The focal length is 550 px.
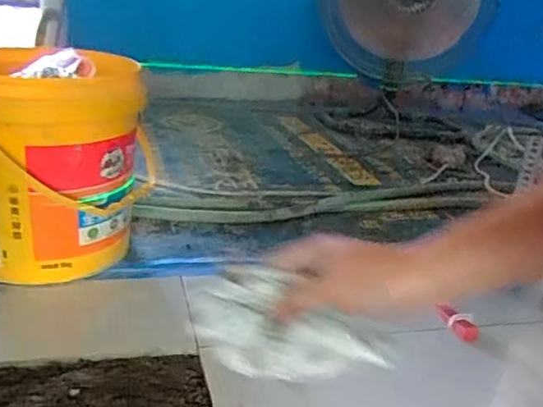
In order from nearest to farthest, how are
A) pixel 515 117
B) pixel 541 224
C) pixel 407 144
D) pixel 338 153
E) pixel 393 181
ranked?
pixel 541 224 → pixel 393 181 → pixel 338 153 → pixel 407 144 → pixel 515 117

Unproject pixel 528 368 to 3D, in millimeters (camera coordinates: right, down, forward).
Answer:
(327, 210, 714)

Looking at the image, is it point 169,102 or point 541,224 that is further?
point 169,102

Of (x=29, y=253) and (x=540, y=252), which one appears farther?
(x=29, y=253)

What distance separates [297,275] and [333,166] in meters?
0.770

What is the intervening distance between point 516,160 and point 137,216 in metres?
0.983

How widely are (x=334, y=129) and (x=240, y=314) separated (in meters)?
1.078

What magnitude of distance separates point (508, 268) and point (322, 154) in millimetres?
865

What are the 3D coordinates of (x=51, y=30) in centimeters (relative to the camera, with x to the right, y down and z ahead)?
(-60.8, -47.8, 150.1)

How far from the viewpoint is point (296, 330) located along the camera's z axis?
1.417 feet

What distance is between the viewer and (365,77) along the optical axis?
1.486 m

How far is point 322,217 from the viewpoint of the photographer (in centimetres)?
90.4

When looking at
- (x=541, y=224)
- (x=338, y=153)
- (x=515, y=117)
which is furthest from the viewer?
(x=515, y=117)

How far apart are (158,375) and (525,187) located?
0.555m

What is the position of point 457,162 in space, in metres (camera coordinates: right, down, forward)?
(0.430, -0.096, 1.289)

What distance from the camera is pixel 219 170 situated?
1.085 meters

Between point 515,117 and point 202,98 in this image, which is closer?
point 202,98

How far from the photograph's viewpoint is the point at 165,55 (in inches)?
57.23

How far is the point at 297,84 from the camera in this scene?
176.6 cm

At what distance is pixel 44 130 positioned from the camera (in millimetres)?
553

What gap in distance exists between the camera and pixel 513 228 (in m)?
0.421

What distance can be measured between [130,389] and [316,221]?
18.30 inches

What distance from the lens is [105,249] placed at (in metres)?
0.668
